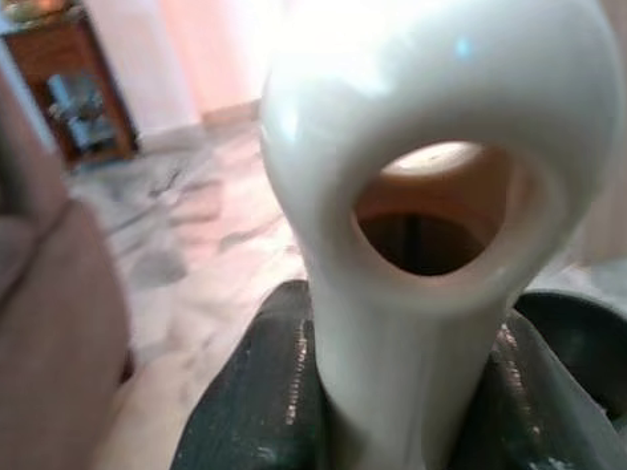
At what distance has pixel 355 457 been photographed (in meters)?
0.070

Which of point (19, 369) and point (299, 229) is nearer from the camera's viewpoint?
point (299, 229)

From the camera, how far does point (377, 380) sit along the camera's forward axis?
0.060 metres

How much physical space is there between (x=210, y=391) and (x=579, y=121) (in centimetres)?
5.4

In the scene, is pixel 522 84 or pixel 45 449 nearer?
pixel 522 84

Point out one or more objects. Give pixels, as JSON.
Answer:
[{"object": "white broom handle", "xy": [424, 213]}]

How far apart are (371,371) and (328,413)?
1.2cm

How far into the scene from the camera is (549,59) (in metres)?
0.057

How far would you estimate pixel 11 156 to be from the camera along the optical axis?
932 millimetres

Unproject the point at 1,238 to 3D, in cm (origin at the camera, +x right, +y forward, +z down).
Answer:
(-48.1, 86.2, 0.6)

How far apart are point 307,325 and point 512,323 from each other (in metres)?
0.028

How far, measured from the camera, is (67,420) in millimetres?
852

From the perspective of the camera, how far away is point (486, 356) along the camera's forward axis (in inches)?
2.43

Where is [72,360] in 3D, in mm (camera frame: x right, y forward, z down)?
(-393, 894, 206)

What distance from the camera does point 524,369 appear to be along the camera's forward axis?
2.53 inches

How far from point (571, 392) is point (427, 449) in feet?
0.064

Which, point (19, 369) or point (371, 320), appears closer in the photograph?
point (371, 320)

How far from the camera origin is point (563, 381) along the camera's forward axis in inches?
2.54
